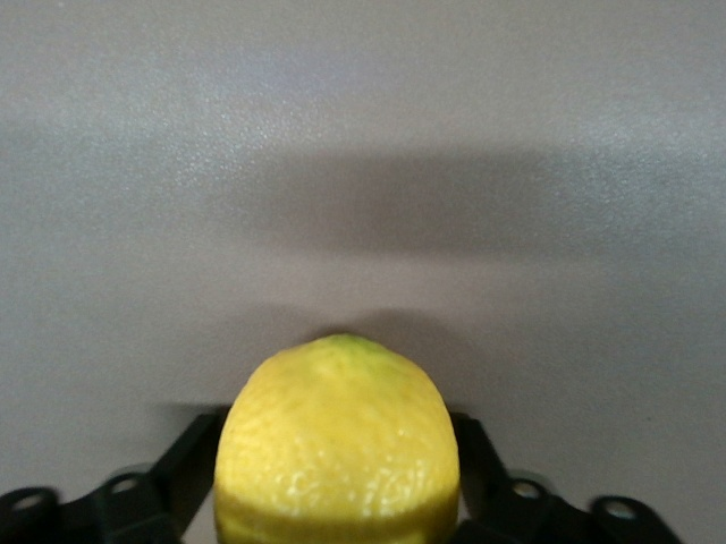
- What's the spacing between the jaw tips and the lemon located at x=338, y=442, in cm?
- 7.7 centimetres
